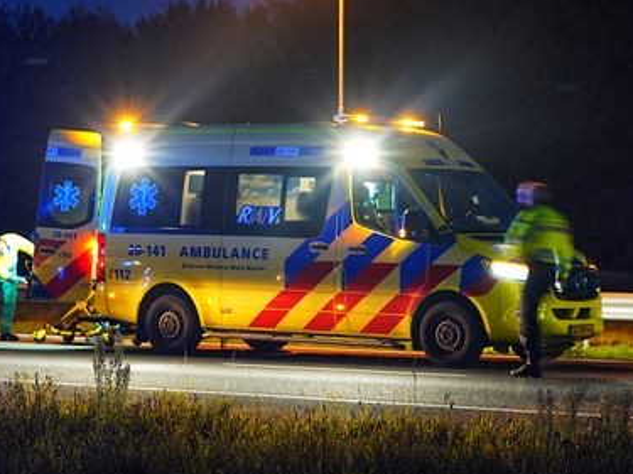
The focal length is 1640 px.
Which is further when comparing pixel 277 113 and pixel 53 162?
pixel 277 113

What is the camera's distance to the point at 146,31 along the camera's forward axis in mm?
65388

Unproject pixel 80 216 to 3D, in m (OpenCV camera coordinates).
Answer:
(-2.79, -0.24, 19.24)

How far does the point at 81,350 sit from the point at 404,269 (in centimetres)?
437

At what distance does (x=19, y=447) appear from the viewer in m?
9.25

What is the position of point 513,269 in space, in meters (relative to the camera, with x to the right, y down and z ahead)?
(1.94, 0.31, 16.36)

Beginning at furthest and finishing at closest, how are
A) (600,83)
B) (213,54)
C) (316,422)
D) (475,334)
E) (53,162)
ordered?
(213,54), (600,83), (53,162), (475,334), (316,422)

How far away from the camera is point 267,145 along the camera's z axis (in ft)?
59.1

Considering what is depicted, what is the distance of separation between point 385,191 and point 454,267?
3.85 feet

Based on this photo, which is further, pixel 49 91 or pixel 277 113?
pixel 49 91

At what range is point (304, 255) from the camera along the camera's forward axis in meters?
17.6

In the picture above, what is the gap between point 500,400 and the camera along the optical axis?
13547 millimetres

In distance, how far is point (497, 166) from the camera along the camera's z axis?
163ft

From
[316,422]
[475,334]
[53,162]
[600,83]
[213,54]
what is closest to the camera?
[316,422]

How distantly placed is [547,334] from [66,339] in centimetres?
620

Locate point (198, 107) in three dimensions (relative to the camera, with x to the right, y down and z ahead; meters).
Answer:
(-4.18, -4.60, 57.95)

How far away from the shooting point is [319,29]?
57857 millimetres

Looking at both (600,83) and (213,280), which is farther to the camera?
(600,83)

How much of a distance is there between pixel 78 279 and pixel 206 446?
10011 millimetres

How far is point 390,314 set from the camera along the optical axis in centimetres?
1704

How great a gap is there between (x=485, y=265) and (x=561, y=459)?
7842mm

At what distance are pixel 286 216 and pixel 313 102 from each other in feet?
122

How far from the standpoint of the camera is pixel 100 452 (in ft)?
29.6
